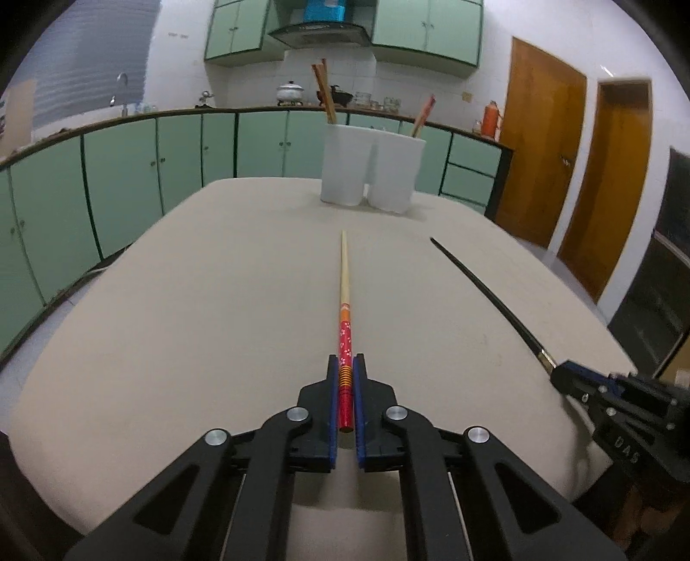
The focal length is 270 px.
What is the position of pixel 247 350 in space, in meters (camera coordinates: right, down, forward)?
(-0.056, 0.032, 0.143)

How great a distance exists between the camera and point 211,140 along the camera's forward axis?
1.51 meters

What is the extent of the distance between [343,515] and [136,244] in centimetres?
31.3

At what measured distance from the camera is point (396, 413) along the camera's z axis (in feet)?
0.25

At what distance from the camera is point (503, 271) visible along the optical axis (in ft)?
0.93

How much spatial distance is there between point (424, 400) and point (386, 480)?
0.05m

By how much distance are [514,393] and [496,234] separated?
35.4cm

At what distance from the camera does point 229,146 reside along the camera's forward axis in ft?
5.75

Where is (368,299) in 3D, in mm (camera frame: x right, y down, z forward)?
(18, 4, 199)

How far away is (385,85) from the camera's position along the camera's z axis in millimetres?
1745

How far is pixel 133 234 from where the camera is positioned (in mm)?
1123

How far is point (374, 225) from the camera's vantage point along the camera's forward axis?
33.1 cm

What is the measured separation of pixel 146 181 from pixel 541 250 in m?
3.21

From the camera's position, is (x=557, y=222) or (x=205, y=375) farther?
(x=557, y=222)

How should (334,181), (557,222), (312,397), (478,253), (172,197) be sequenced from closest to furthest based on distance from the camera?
(312,397), (478,253), (334,181), (172,197), (557,222)

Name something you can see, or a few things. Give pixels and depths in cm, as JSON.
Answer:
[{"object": "black chopstick", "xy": [487, 294], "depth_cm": 22.7}, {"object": "beige table", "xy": [194, 302], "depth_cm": 16.9}, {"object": "red-and-wood chopstick", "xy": [344, 276], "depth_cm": 21.2}]

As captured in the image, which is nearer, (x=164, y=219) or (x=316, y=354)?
(x=316, y=354)

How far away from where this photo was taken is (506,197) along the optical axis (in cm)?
201.9
